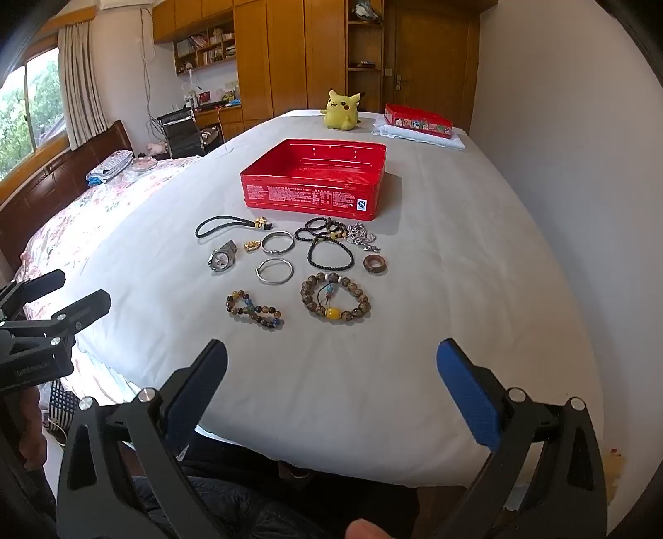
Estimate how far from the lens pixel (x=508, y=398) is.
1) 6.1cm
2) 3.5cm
1
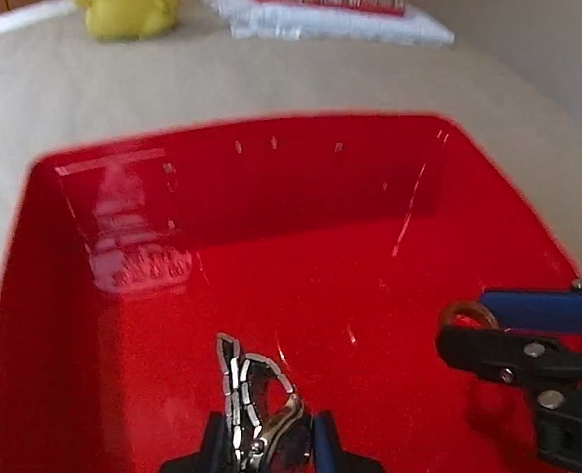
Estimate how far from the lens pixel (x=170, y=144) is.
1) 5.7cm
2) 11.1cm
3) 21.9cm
3
